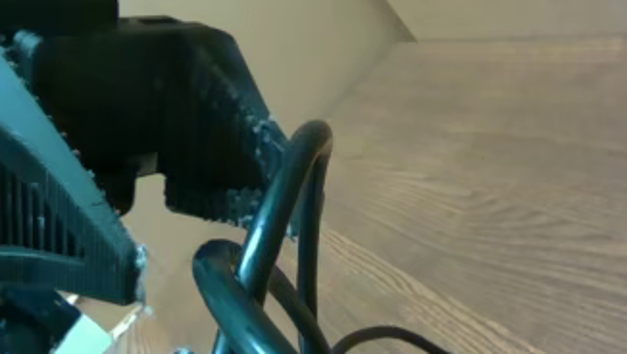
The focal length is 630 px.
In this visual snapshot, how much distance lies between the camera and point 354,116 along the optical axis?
1.084 m

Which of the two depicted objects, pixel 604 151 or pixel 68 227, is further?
pixel 604 151

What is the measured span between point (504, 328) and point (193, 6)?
74.0 cm

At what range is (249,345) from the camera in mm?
74

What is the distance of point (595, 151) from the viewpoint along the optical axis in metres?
0.663

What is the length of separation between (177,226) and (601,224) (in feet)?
2.389

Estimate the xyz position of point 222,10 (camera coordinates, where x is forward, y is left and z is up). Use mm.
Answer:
(1069, 161, 290)

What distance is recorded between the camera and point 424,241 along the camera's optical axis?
725 millimetres

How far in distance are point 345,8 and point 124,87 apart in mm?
1005

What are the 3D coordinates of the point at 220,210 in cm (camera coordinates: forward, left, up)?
(20.6, 3.1, -1.1)

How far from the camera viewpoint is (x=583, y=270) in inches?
22.25

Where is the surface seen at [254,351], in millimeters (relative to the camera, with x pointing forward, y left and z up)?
(73, 7, -20)

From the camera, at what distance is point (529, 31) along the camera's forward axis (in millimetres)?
894

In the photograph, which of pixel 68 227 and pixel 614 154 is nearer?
pixel 68 227

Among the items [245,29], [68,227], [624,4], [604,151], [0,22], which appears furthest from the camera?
[245,29]

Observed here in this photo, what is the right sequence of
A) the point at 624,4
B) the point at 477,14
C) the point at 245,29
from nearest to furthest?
the point at 624,4 → the point at 477,14 → the point at 245,29

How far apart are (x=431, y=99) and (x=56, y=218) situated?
0.859m

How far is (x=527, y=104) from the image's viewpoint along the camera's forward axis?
0.792 meters

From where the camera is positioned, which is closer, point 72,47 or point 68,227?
point 68,227

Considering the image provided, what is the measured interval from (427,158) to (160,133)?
2.178ft

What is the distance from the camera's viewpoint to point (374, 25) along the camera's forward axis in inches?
46.60

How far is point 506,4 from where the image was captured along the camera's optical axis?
890mm

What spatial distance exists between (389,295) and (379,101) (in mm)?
450
